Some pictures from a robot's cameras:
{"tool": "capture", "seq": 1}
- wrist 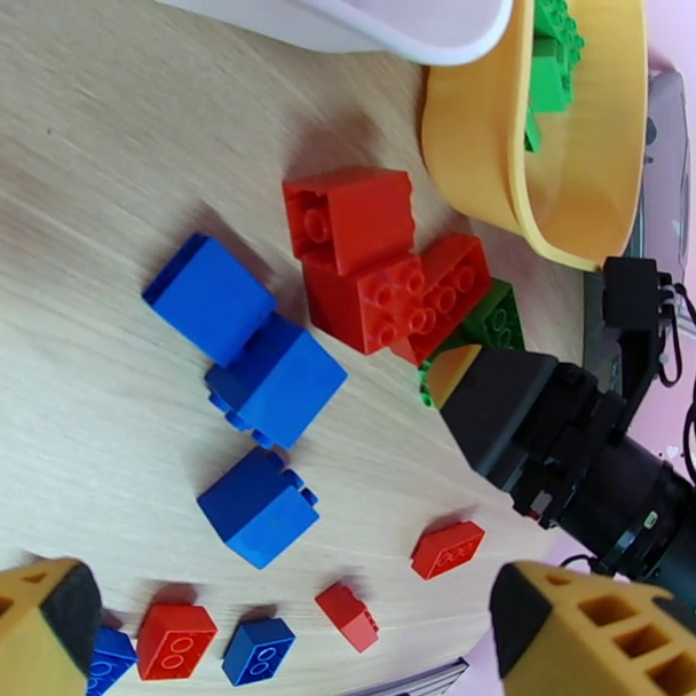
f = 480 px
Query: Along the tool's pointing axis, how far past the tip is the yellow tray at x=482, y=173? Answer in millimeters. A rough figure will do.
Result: 125
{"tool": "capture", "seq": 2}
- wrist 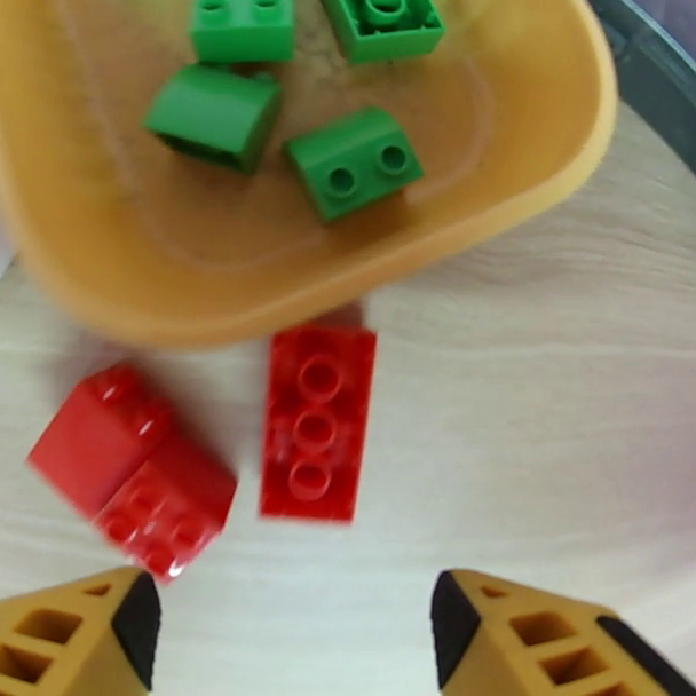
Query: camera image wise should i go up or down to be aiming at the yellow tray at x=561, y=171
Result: up
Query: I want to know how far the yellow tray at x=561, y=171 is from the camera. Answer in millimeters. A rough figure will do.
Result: 90
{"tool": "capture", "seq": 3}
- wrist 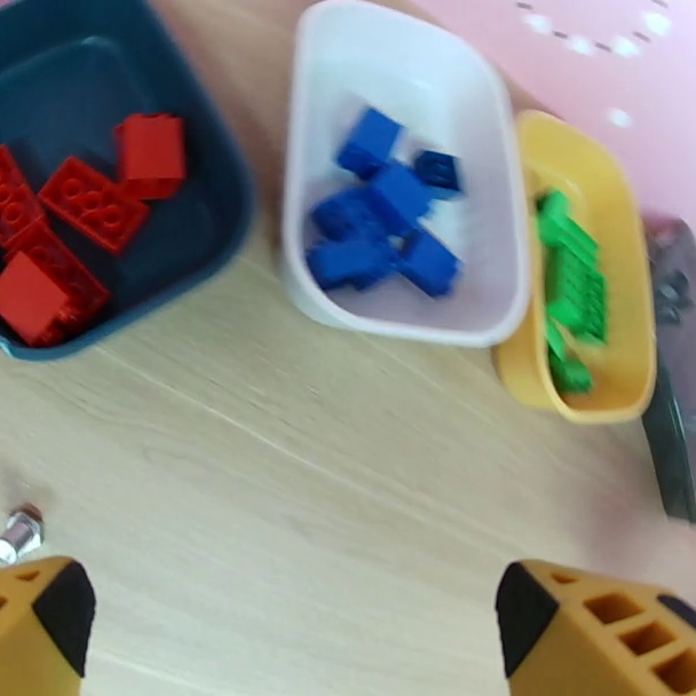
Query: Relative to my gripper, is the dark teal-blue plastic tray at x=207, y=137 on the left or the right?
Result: left
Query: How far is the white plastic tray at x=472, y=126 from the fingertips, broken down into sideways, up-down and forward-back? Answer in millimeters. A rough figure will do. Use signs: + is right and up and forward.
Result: (+143, +97, +318)
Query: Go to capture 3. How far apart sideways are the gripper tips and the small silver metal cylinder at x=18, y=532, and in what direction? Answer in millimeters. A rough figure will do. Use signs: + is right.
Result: -153
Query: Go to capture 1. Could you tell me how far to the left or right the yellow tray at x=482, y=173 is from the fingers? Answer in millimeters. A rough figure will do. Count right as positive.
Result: +74
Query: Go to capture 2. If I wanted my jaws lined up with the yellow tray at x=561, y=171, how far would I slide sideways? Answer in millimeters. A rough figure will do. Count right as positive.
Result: +60
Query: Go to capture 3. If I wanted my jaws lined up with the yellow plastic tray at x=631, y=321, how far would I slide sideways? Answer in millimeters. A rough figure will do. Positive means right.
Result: +304
